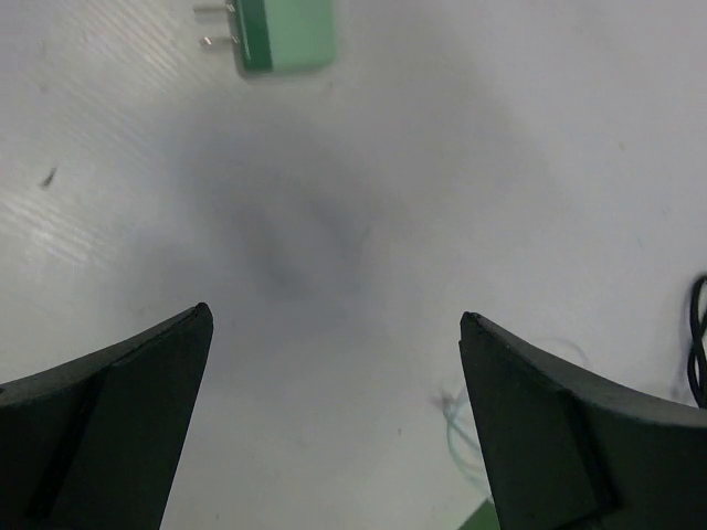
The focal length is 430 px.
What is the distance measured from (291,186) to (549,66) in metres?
0.180

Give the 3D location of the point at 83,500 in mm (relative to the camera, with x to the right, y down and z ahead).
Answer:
(-50, 44, 80)

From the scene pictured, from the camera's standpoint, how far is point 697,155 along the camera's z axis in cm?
33.9

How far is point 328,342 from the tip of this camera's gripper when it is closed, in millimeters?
138

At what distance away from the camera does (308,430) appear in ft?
0.986

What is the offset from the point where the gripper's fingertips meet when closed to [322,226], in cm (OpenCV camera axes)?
(-1.2, -4.2, 10.6)

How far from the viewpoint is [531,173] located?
29.3cm

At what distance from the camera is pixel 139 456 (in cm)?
10.1

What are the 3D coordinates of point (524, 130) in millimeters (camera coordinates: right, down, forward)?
(112, -89, 279)

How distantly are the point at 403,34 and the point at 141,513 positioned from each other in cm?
24.1

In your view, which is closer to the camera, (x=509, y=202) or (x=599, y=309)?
(x=509, y=202)

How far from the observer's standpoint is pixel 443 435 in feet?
1.140

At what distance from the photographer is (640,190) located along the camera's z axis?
0.331 m

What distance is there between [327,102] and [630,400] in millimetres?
204

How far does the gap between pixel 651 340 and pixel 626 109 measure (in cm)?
22.2

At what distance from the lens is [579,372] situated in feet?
0.303

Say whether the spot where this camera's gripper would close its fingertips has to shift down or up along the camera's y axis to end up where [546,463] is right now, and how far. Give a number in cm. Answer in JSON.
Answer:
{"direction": "down", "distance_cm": 2.0}

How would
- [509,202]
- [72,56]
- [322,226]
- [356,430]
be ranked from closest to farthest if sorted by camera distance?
[72,56] < [322,226] < [509,202] < [356,430]

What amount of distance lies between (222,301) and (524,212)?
0.210 meters

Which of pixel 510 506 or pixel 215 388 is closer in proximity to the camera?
pixel 510 506

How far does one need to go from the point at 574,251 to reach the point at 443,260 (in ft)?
0.380

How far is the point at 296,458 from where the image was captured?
305 mm

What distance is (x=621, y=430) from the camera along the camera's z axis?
6.0cm

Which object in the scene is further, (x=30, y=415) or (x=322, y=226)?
(x=322, y=226)

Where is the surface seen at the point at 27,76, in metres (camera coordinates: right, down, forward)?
(-0.143, -0.084, 0.188)

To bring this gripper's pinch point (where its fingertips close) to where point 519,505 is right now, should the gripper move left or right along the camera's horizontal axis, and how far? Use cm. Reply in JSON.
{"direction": "right", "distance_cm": 4.3}

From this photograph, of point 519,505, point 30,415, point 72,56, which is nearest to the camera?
point 30,415
